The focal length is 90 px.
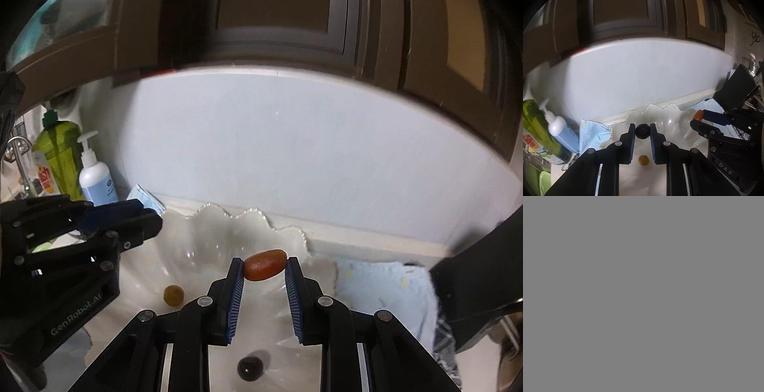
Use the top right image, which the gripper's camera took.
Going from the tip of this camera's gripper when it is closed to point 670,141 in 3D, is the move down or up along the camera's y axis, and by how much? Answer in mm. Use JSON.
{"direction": "down", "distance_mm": 74}

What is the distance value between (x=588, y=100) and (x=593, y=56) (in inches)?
4.35

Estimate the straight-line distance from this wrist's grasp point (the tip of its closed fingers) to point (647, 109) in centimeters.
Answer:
13.8

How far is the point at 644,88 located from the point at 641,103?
48 millimetres

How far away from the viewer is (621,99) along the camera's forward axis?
24.0 cm

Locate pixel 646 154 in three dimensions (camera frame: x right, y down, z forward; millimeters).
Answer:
(11, 134, 212)

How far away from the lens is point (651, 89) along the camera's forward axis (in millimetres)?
251

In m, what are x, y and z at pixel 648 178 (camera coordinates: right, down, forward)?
(0.014, 0.175, 0.160)

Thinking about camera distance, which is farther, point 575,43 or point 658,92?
point 658,92

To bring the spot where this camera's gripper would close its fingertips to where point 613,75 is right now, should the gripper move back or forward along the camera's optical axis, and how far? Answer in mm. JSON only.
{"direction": "forward", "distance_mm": 65}

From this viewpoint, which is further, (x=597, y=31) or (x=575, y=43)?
(x=597, y=31)

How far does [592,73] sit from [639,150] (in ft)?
0.72

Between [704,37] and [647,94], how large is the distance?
364mm

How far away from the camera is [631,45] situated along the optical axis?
0.550ft

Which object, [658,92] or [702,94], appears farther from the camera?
[702,94]

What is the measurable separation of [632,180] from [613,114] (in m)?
0.19

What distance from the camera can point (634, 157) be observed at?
206 millimetres

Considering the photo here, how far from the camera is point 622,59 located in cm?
17.9

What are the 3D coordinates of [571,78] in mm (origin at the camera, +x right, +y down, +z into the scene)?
(-161, -55, 160)

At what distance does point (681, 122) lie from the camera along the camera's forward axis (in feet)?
0.82

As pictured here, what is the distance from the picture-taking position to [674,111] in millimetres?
260

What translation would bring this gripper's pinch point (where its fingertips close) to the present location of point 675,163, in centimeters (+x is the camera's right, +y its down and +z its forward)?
(2.3, 0.7, -8.0)

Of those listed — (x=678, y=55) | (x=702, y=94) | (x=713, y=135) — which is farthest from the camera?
(x=702, y=94)

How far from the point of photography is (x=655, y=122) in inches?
10.46

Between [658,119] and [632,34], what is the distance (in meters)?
0.28

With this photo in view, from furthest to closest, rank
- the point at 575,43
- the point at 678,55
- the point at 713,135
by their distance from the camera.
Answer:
the point at 678,55 > the point at 575,43 > the point at 713,135

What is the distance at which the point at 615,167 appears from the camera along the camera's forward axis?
47mm
